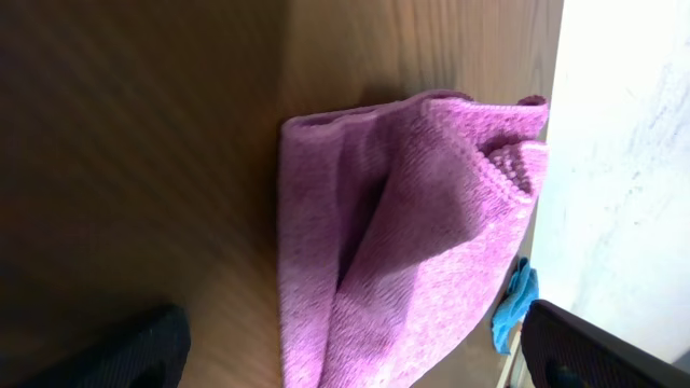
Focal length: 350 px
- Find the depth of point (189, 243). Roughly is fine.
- 0.09 meters, roughly.
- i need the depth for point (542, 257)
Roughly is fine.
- I'd say 0.85 meters.
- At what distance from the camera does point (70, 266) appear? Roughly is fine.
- The depth is 0.07 meters.
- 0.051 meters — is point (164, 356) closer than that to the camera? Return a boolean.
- false
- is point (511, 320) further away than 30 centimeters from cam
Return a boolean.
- true
